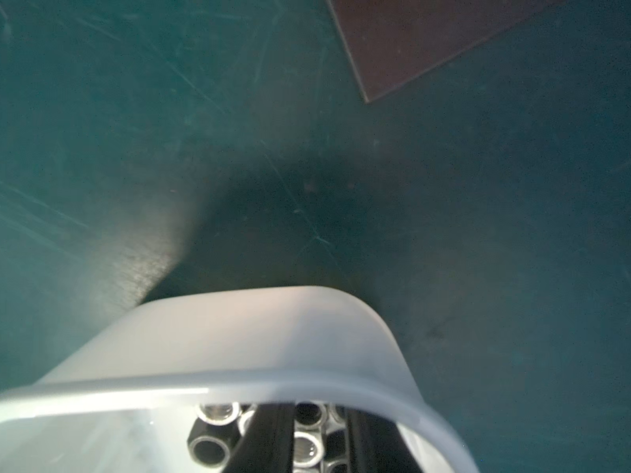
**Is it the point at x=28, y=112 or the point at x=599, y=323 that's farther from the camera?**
The point at x=599, y=323

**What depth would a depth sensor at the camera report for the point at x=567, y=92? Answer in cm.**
About 10.6 cm

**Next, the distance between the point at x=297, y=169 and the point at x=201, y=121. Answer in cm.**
About 4.3 cm

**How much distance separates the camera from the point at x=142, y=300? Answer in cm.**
About 13.0 cm

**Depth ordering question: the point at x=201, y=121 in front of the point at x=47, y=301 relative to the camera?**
Yes

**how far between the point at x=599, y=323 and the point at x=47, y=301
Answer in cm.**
About 27.7 cm

